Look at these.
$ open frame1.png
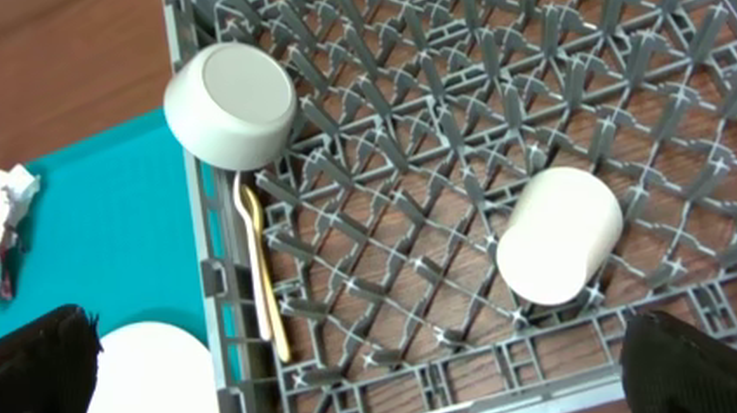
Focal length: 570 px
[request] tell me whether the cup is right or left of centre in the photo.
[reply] Right.
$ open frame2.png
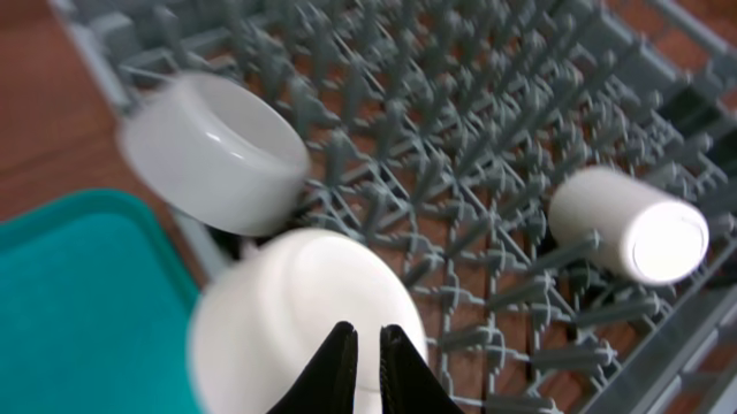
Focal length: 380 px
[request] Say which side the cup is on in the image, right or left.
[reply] Left.
